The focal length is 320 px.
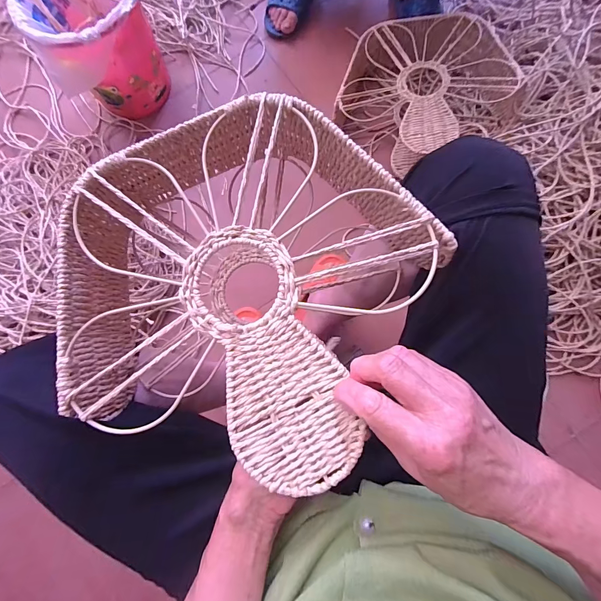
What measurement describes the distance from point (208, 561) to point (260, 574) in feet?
0.150

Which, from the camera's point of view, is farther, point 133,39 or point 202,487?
point 133,39

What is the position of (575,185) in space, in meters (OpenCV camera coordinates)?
(0.525, -0.227, 0.652)

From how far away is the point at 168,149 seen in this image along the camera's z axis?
1.002 feet

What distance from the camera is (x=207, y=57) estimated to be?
0.769m

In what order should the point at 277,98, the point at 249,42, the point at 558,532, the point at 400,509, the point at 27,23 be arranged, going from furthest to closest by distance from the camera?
the point at 249,42, the point at 27,23, the point at 400,509, the point at 277,98, the point at 558,532

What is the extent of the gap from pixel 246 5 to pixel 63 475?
107.0 centimetres

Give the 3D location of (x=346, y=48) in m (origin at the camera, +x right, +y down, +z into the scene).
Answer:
(0.117, -0.669, 0.809)

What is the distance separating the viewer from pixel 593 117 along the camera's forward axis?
0.647 m

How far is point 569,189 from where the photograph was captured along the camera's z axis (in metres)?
0.658

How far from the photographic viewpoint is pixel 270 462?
27.2cm

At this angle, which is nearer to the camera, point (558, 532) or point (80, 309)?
point (558, 532)

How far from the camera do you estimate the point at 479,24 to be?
662 millimetres

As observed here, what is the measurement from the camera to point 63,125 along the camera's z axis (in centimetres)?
74.4

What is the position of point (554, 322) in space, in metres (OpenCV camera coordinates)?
(0.544, 0.041, 0.755)

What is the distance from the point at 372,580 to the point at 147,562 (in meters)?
0.207

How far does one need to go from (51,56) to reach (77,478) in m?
0.742

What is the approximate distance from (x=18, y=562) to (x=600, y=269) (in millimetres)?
1376

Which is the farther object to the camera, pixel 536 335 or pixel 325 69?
pixel 325 69

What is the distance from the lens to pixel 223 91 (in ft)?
2.547

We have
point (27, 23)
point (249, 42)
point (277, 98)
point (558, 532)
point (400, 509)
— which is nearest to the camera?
point (558, 532)

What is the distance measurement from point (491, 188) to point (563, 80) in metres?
0.592

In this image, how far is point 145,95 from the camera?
0.697 meters
